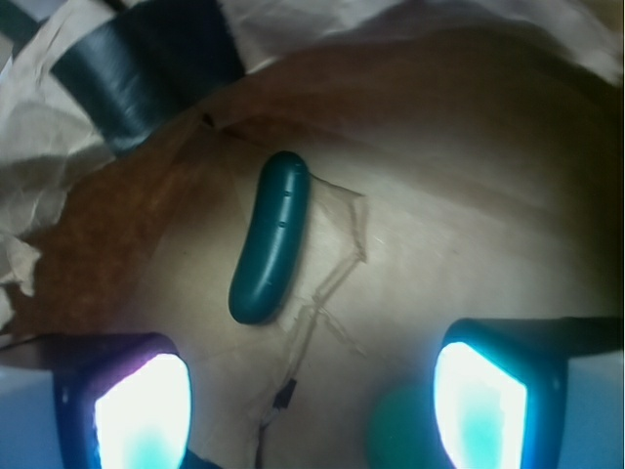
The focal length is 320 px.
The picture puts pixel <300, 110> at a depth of 14 cm.
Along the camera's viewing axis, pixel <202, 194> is 16 cm out.
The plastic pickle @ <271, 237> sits 13 cm from the camera.
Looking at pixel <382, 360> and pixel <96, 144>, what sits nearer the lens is pixel <96, 144>.
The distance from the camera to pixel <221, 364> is 14 cm.
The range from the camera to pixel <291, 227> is 13 cm.
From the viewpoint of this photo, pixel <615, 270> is 12 cm away.
